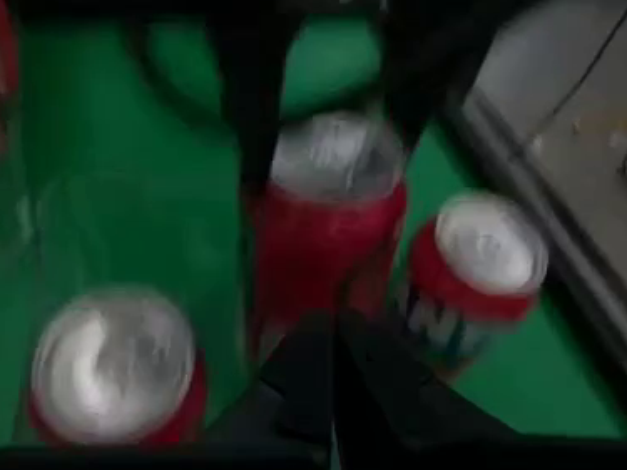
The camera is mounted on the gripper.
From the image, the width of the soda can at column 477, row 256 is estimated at 83mm.
